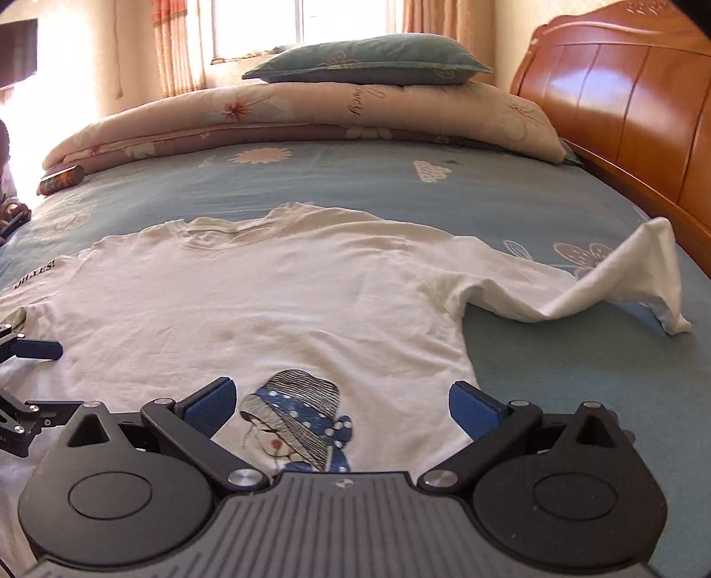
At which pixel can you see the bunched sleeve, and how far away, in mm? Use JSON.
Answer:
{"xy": [622, 285], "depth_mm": 238}

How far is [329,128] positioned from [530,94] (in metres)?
0.951

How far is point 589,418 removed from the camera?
0.221 ft

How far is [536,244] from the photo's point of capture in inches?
14.41

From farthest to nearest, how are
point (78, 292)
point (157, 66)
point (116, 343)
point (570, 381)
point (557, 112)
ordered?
point (157, 66) > point (557, 112) > point (78, 292) > point (116, 343) > point (570, 381)

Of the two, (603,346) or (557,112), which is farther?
(557,112)

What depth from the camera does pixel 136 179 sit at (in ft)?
2.171

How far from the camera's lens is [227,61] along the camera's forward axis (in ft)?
6.356

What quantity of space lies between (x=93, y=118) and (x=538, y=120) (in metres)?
2.608

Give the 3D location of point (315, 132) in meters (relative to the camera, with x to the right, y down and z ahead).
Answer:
(-0.080, -0.464, 0.806)

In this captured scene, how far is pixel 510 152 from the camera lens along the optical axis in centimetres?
76.4

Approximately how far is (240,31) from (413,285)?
2749mm

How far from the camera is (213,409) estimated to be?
0.347ft

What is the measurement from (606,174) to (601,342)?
0.725m

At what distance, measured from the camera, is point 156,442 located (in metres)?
0.072

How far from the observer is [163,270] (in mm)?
334

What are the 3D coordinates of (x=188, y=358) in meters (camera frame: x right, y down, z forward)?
(-0.119, 0.041, 0.231)

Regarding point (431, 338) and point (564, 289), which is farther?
point (564, 289)
